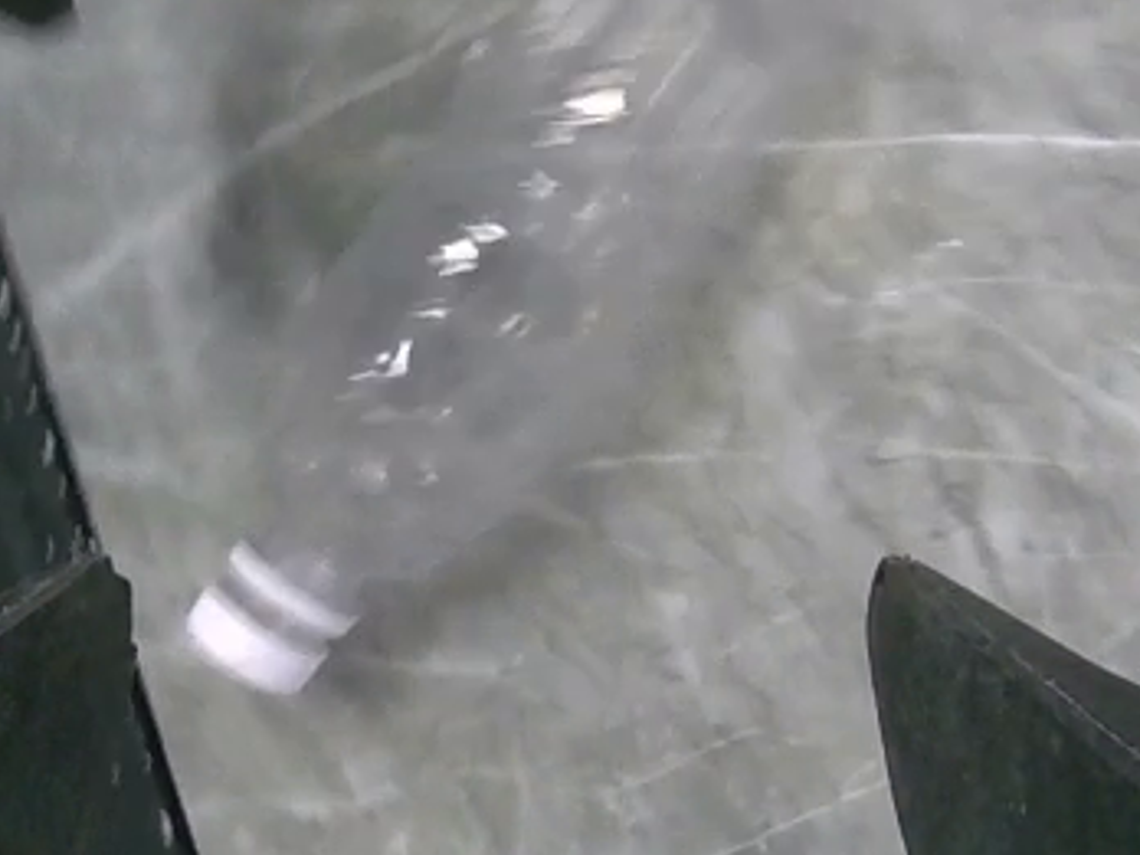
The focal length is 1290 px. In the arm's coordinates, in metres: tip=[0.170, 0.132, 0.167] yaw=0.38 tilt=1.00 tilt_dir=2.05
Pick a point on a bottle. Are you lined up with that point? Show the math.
Bottle: pixel (470, 345)
Where the gripper would land if lowered straight down: (626, 592)
Error right in the image ≈ -0.038 m
Error up in the image ≈ 0.059 m
Image right, in the arm's axes = (cos(yaw), sin(yaw)) = (cos(0.38), sin(0.38)) = (0.929, 0.371)
Image up, in the arm's axes = (-sin(yaw), cos(yaw)) = (-0.371, 0.929)
Move = error right * image right + error up * image up = -0.038 * (0.929, 0.371) + 0.059 * (-0.371, 0.929) = (-0.057, 0.041) m
Goal = tip + move = (0.170, 0.132) + (-0.057, 0.041) = (0.113, 0.173) m
Length of the move = sqrt((-0.057)^2 + 0.041^2) = 0.070 m
Lined up (within 0.02 m)? 0.070 >= 0.02, so no
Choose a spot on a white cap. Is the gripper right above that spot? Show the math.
White cap: pixel (237, 646)
Where the gripper would land if lowered straight down: (626, 592)
Error right in the image ≈ -0.082 m
Error up in the image ≈ -0.012 m
Image right, in the arm's axes = (cos(yaw), sin(yaw)) = (cos(0.38), sin(0.38)) = (0.929, 0.371)
Image up, in the arm's axes = (-sin(yaw), cos(yaw)) = (-0.371, 0.929)
Move = error right * image right + error up * image up = -0.082 * (0.929, 0.371) + (-0.012) * (-0.371, 0.929) = (-0.072, -0.042) m
Goal = tip + move = (0.170, 0.132) + (-0.072, -0.042) = (0.098, 0.090) m
Length of the move = sqrt((-0.072)^2 + (-0.042)^2) = 0.083 m
Lined up (within 0.02 m)? 0.083 >= 0.02, so no
